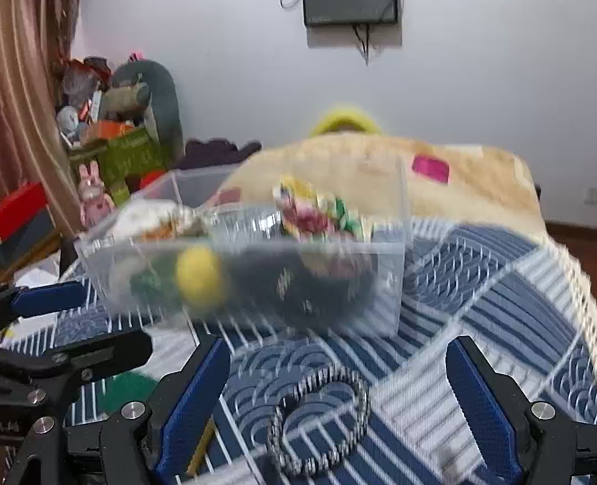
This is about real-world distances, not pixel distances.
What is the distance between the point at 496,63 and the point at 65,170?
2130 millimetres

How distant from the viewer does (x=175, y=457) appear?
66 millimetres

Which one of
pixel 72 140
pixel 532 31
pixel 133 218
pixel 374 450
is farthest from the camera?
pixel 72 140

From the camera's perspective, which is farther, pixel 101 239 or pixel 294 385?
pixel 101 239

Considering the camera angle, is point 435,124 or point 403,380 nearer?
point 403,380

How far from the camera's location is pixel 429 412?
15.6 cm

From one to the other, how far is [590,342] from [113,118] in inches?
80.45

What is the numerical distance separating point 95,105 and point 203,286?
1828 millimetres

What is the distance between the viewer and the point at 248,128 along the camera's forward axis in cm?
166.2

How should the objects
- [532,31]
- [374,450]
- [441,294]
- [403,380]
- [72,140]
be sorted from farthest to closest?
[72,140] > [532,31] > [441,294] > [403,380] > [374,450]

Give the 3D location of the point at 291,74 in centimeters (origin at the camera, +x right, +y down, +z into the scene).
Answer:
(-5.0, -78.0, 145.1)

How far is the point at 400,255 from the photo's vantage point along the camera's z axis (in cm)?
17.8

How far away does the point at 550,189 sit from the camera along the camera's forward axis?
1311 mm

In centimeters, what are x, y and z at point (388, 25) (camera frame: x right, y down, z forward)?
(35.3, -92.7, 119.7)

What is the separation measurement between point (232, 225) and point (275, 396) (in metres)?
0.122

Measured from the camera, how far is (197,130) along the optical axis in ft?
5.733

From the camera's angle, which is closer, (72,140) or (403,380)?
(403,380)

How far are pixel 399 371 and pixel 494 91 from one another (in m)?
1.469

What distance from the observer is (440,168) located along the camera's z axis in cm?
69.5

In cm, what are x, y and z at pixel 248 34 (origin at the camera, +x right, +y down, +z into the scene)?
(-26.3, -98.4, 139.5)

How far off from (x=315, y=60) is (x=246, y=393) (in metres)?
1.504

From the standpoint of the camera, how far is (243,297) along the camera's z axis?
223 millimetres

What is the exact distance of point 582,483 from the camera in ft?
0.289
